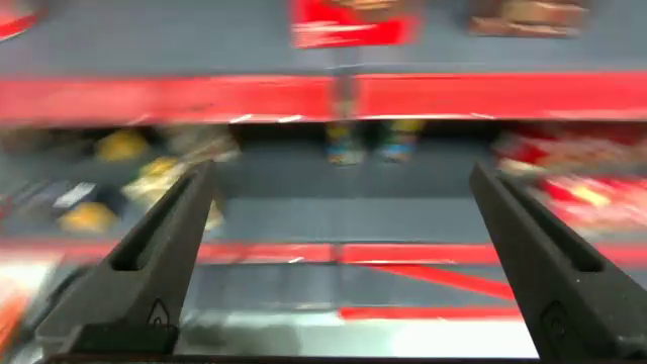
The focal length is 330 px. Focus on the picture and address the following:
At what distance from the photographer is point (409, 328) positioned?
951 millimetres

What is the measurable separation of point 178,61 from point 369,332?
0.890m

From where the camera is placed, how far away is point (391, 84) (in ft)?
0.961

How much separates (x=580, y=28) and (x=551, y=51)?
0.047 meters

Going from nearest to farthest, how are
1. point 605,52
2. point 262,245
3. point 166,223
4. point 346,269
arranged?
point 166,223 → point 605,52 → point 262,245 → point 346,269

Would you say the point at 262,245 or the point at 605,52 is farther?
the point at 262,245

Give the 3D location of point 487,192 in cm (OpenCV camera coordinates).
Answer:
(5.6, 0.2, 11.5)

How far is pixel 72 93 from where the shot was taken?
286 mm

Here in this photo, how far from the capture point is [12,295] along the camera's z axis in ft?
3.021

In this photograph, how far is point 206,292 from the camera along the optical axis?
922 millimetres

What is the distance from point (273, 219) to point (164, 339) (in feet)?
1.891

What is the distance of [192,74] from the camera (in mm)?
282

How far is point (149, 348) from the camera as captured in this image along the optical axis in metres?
0.060

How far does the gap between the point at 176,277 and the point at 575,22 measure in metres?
0.367

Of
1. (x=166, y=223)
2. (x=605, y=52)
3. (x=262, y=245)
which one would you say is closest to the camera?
(x=166, y=223)

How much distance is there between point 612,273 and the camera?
0.252 ft

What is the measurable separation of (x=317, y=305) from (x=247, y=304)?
197mm

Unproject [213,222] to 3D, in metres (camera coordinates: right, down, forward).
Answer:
(-0.220, 0.072, 0.630)

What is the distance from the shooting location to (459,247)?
0.602 meters

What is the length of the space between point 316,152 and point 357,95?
1.353 feet

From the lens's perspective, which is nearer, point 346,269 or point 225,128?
point 225,128

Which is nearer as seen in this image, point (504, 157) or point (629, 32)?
point (629, 32)

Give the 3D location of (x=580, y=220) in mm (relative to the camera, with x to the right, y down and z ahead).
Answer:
(456, 62, 588)
